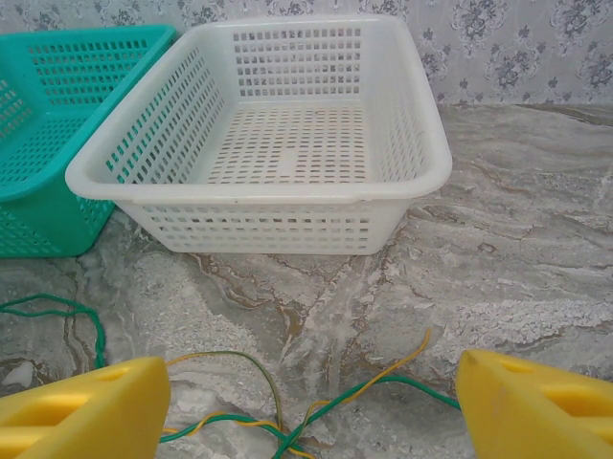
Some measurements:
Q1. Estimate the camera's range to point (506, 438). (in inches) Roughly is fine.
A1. 3 inches.

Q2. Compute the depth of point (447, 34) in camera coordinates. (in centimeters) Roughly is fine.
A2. 47 centimeters.

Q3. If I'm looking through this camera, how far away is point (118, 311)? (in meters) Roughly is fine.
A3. 0.30 meters.

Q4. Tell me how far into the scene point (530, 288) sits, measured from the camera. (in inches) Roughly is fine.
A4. 11 inches.

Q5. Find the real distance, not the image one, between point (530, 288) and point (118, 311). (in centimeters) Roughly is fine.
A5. 33 centimeters.

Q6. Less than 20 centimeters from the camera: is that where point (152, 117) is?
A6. No.

